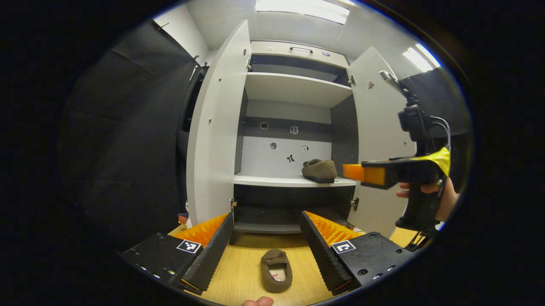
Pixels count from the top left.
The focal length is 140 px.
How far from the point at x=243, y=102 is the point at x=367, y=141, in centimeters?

The actual distance between the point at x=367, y=141 and the point at x=243, y=102 is close to 56.4 centimeters.

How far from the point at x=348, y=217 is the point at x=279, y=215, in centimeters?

The actual distance between the point at x=279, y=215 and the point at x=348, y=217 is close to 29.6 centimeters.

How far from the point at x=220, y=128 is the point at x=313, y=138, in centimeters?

The actual distance between the point at x=313, y=138 and the point at x=220, y=128 is close to 58.7 centimeters.

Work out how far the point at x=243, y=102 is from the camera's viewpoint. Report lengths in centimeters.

In camera coordinates, the point at x=243, y=102 has a depth of 59.5 centimeters.

